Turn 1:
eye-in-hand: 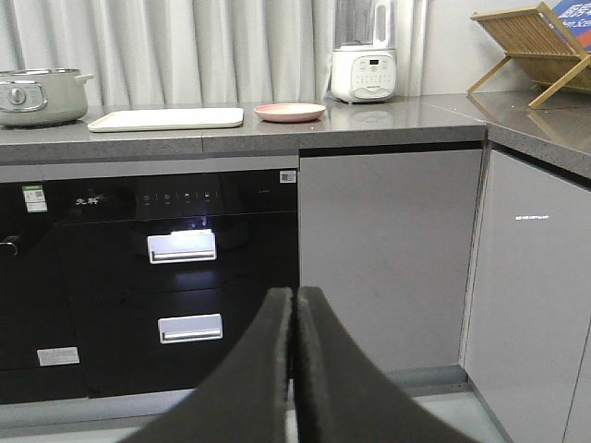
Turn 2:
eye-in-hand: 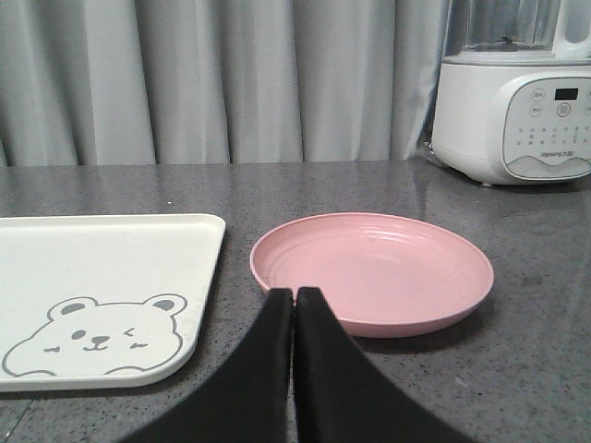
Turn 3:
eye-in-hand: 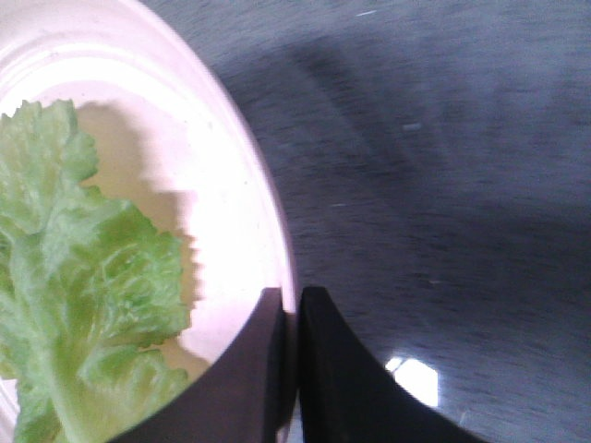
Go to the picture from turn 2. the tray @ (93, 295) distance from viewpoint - 377 millimetres
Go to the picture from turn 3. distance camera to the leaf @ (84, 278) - 142 millimetres
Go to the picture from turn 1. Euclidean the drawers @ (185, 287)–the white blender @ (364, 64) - 856 millimetres
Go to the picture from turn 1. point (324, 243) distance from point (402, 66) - 794 millimetres
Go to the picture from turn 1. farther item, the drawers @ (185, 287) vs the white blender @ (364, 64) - The white blender
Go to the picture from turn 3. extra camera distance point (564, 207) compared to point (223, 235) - 57 millimetres
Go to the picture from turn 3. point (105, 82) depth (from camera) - 158 millimetres
